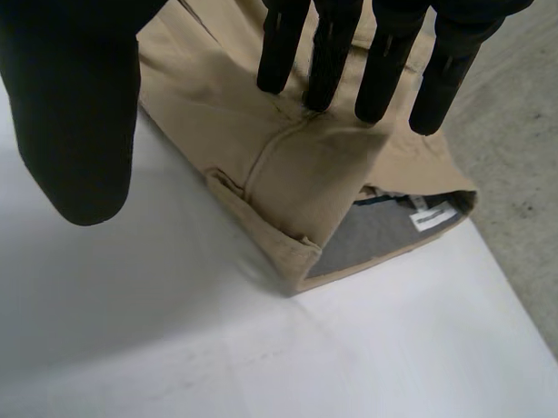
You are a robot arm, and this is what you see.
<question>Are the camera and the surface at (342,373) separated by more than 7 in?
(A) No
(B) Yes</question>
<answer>(B)</answer>
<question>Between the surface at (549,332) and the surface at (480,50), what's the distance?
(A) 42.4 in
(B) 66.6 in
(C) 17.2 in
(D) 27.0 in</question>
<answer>(C)</answer>
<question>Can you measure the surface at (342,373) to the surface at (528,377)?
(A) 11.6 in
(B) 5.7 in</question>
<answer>(A)</answer>
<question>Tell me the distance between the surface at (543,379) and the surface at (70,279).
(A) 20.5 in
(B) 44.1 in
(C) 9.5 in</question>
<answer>(A)</answer>
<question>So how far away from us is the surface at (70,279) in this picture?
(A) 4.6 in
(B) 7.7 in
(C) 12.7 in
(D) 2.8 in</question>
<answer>(B)</answer>
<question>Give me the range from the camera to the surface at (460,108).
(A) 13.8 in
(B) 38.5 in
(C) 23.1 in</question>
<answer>(C)</answer>
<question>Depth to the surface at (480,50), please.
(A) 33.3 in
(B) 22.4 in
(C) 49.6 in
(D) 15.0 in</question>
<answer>(B)</answer>
